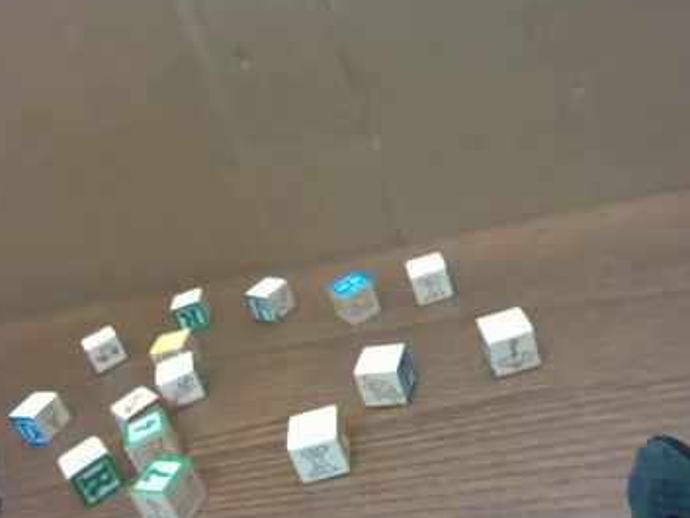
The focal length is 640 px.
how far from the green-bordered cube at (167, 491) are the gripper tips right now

Looks like 31.4 centimetres.

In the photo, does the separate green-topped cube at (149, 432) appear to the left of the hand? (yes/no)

Yes.

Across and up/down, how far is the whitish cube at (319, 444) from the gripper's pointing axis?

The in-plane displacement from the gripper axis to the whitish cube at (319, 444) amounts to 0.7 centimetres to the left and 19.1 centimetres down.

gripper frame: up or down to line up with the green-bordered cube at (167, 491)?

For pointing at the green-bordered cube at (167, 491), the required vertical shift in gripper coordinates is down.

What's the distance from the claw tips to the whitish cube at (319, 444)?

It measures 28.4 centimetres.

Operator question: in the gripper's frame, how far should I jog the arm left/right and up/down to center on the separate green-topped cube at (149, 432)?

It's 12.4 centimetres to the left and 23.2 centimetres down in the gripper's frame.

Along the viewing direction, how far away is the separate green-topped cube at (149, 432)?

43.2 centimetres.

